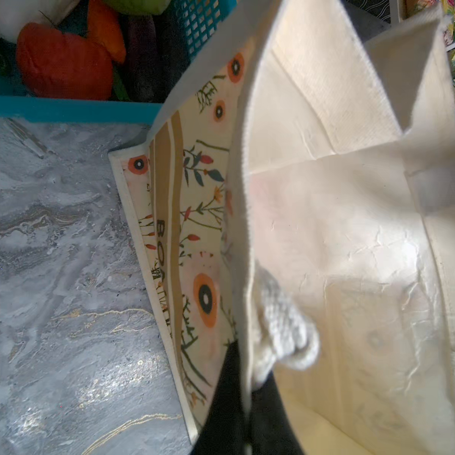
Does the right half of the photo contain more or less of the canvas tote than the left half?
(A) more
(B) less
(A)
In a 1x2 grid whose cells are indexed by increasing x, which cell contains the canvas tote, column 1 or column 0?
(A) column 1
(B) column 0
(A)
